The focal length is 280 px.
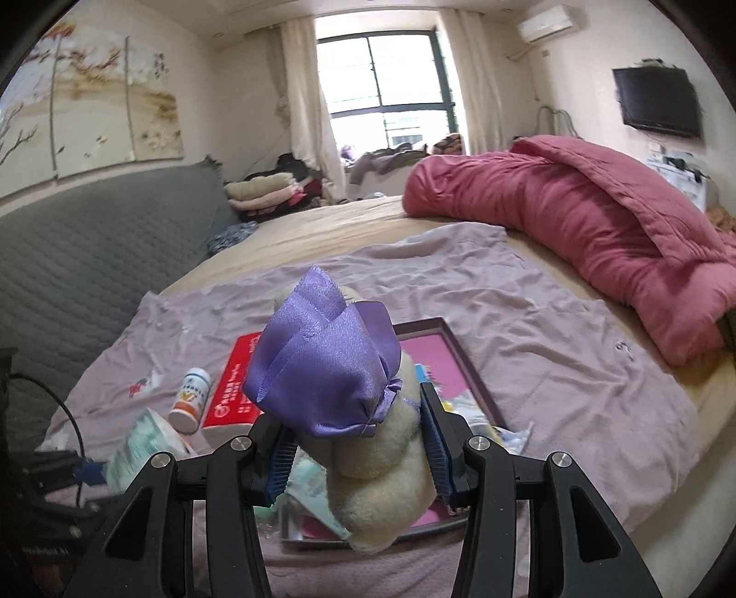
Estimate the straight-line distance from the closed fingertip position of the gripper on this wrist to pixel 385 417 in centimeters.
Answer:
4.2

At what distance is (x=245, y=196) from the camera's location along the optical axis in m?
1.826

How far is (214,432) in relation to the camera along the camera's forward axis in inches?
9.53

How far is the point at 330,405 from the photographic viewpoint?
73mm

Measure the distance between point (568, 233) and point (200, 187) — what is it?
73.47 inches

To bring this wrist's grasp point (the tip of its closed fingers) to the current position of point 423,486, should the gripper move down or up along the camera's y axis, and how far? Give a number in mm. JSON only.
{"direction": "down", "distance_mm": 27}

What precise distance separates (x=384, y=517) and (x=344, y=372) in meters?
0.056

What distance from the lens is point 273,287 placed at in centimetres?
72.6

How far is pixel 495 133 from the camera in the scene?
96.67 inches

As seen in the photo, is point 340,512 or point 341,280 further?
point 341,280

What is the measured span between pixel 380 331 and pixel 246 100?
10.869 feet

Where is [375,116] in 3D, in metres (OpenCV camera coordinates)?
(0.149, -2.539, 2.991)

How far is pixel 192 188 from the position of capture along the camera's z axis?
135.2cm

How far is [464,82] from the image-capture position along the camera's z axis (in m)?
2.109

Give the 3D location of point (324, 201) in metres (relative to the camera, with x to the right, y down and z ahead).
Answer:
(-0.344, -1.014, 2.387)

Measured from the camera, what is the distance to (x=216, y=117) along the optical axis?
2.020 m

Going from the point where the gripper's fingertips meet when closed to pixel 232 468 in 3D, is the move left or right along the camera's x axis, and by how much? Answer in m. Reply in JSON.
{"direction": "left", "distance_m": 0.037}

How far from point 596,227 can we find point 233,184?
7.085 ft

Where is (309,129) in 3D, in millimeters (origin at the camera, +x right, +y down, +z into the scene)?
(-536, -1844, 2370)

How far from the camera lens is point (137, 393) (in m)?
0.421

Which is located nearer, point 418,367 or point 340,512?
point 340,512

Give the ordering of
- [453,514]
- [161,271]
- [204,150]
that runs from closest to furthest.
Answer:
[453,514], [161,271], [204,150]

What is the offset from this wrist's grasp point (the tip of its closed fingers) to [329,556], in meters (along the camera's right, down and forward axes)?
(-0.031, 0.179, 0.054)

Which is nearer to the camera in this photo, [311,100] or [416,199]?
[416,199]

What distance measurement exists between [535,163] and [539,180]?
0.129m

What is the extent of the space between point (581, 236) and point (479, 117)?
2.796 m

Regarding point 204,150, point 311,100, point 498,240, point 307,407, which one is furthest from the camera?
point 311,100
